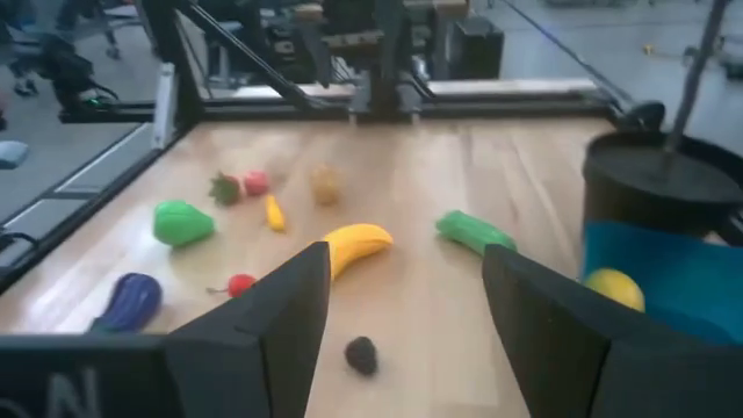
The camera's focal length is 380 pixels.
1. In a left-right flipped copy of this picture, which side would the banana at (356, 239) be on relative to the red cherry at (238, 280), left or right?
left
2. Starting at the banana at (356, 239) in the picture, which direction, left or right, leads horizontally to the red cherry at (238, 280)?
left
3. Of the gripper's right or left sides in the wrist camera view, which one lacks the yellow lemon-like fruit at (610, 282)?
left
